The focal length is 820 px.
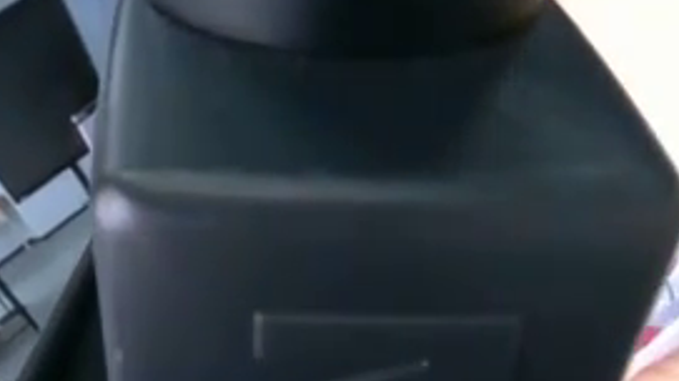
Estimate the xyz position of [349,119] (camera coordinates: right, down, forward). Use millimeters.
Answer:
(0, -5, 56)

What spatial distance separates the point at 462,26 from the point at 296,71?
0.042 ft

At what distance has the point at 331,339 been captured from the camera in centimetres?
5.5

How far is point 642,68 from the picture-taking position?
1.877 ft

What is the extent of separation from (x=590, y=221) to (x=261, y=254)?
0.067 feet

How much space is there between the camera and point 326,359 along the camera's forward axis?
56 millimetres

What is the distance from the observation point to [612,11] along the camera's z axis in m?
0.779

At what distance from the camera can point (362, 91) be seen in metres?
0.059

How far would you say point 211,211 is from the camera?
5.0 cm

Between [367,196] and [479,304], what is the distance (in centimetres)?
1.1

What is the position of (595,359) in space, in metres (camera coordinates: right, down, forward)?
(0.017, 0.012, 0.059)

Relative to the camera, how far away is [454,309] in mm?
55

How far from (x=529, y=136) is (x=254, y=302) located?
0.84 inches

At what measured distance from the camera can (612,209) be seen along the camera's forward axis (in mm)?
54

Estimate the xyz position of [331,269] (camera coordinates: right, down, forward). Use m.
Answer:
(-0.001, 0.005, 0.052)

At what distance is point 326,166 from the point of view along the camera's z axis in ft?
0.171
